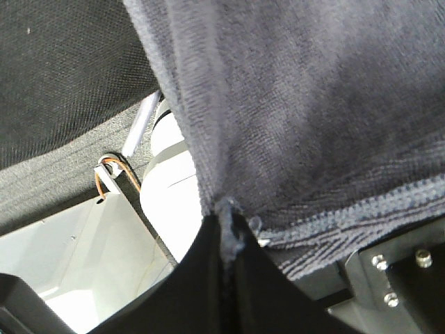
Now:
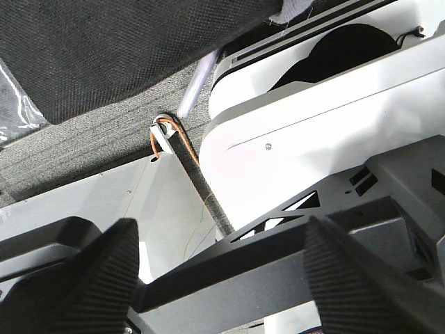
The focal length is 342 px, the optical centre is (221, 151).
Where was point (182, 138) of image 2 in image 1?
[130, 177]
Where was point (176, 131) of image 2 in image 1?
[122, 170]
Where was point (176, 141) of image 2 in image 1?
[123, 180]
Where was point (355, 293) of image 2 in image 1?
on the gripper
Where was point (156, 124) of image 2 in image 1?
[100, 164]
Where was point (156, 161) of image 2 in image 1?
[102, 203]
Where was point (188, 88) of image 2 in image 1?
[132, 127]
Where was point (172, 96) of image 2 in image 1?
[116, 135]
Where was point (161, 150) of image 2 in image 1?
[107, 191]
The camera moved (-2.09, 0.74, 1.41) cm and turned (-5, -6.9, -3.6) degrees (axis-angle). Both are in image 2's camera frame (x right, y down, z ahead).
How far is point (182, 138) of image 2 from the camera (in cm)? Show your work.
In image 1: (130, 177)
Lens distortion: small
Without the rotation = (130, 177) rotated by (5, 6.9, 3.6) degrees = (173, 142)
Shift in x = 173 - 182 = -9 px, too small to triangulate
Depth ≈ 65.3 cm
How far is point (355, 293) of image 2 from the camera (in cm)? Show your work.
In image 1: it moves with the camera, so can't triangulate
Depth ≈ 8.4 cm
